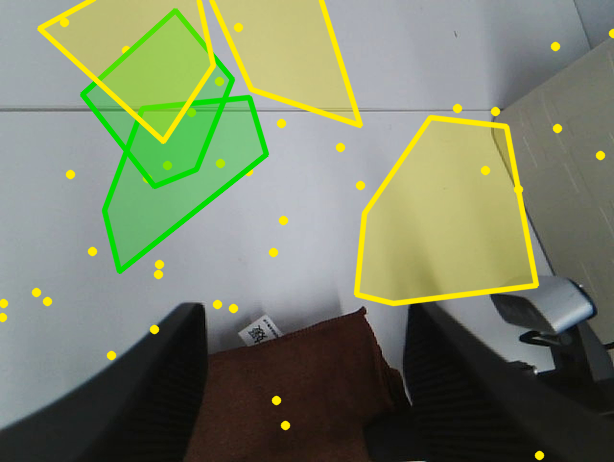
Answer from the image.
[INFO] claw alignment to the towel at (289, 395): Left 1 cm and down 15 cm
